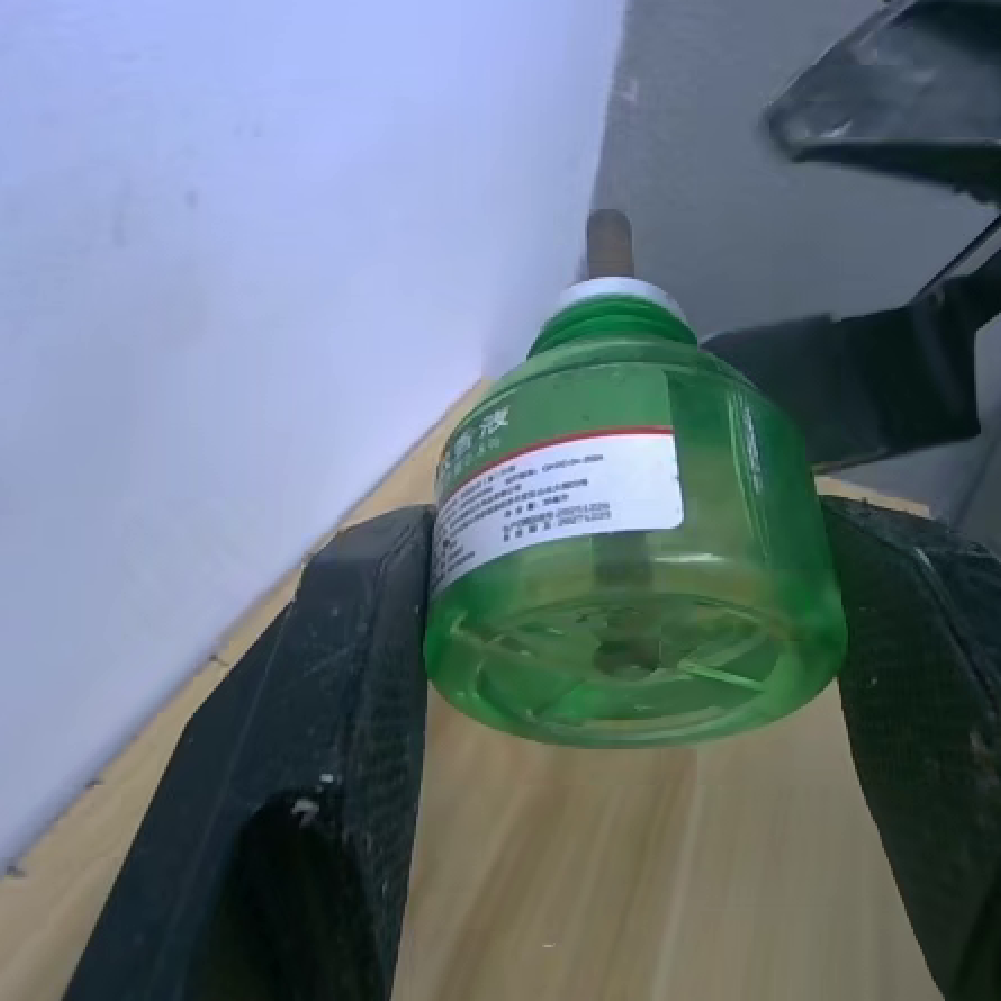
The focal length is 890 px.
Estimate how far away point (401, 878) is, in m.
0.074
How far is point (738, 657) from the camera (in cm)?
8.3
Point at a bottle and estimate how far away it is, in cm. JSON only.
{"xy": [635, 590], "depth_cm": 7.4}
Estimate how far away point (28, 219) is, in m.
0.215
